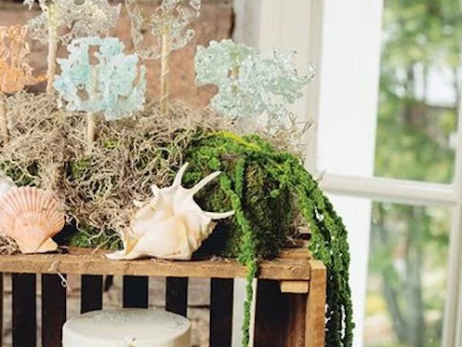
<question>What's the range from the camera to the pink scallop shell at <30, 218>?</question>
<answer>1.98 m.</answer>
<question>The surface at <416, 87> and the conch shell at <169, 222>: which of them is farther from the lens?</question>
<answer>The surface at <416, 87>.</answer>
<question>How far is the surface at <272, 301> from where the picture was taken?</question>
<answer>2.27 m.</answer>
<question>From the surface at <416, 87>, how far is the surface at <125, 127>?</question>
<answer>1.03 m.</answer>
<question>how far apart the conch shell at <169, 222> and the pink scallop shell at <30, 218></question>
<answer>0.14 m.</answer>
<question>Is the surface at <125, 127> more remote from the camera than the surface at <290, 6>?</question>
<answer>No.</answer>
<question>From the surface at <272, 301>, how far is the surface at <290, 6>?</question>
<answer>0.54 m.</answer>
